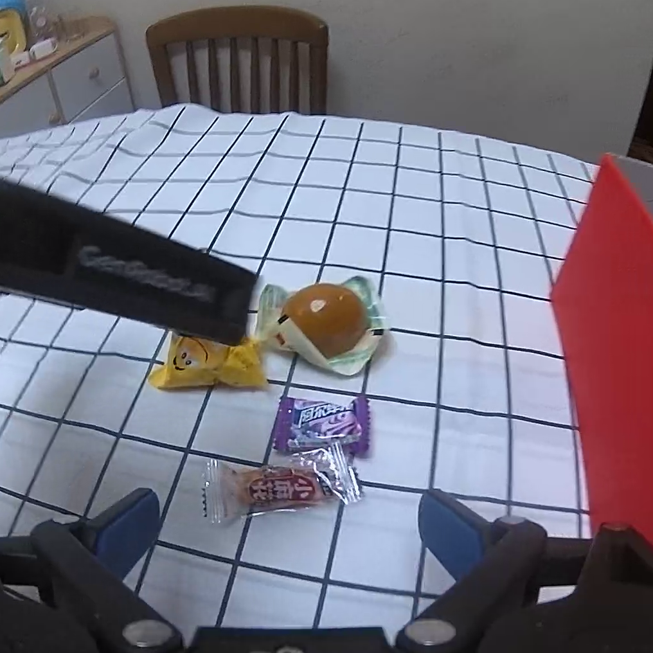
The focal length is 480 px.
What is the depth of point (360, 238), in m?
0.304
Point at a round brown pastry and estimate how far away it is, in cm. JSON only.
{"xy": [328, 313], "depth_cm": 22.9}
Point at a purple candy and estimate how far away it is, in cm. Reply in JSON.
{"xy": [306, 423], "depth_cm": 21.6}
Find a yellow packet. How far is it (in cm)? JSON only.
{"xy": [196, 362], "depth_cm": 22.4}
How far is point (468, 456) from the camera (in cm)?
20.9
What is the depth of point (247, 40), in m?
0.846
